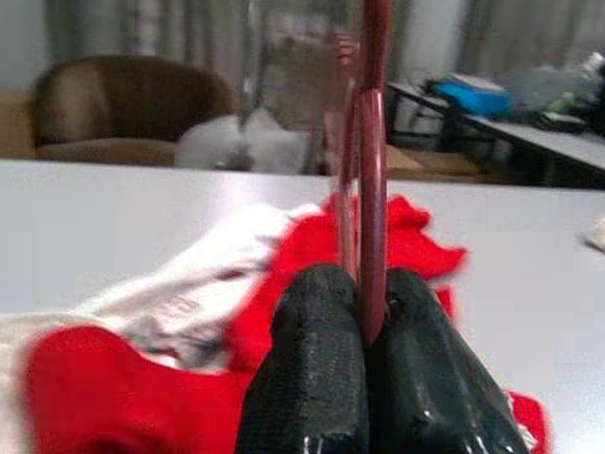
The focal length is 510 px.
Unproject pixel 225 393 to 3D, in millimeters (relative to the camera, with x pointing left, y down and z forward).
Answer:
(34, 74, 225)

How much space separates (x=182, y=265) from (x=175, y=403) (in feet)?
0.777

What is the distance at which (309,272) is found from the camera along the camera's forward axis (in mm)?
84

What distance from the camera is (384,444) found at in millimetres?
61

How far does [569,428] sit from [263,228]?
0.300 meters

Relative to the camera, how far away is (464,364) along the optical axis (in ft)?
0.212

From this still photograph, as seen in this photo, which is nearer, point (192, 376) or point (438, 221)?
point (192, 376)

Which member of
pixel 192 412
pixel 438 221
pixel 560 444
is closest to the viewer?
pixel 192 412

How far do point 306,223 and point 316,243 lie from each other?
0.032 metres

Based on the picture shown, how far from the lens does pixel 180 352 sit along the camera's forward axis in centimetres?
30.9

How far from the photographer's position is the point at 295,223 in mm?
468

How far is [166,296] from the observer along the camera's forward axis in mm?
366

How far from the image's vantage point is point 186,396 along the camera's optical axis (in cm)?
19.9

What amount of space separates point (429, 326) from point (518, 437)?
0.018 meters

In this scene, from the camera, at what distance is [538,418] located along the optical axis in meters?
0.299

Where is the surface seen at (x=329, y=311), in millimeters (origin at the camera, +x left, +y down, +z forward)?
(-4, 12, 72)

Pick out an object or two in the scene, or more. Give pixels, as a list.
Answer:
- brown armchair (120, 109)

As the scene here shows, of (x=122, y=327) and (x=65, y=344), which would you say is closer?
(x=65, y=344)
